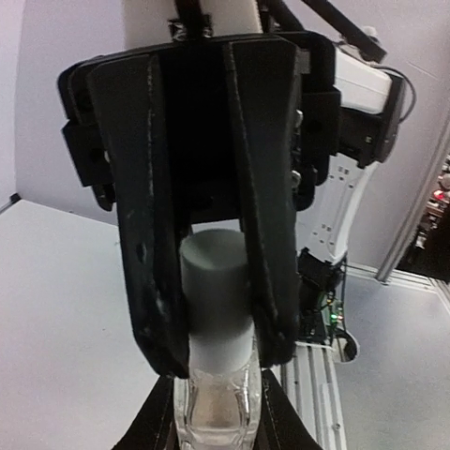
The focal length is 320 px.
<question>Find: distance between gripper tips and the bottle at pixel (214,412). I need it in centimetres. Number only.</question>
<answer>2.8</answer>
